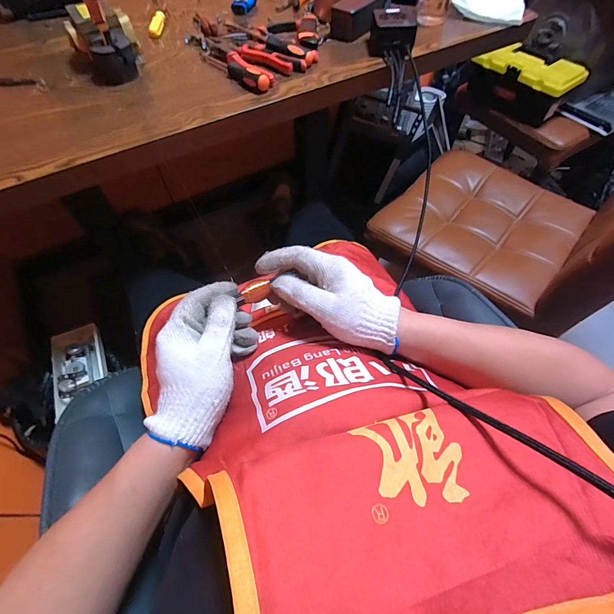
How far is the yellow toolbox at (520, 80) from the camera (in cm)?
102.2
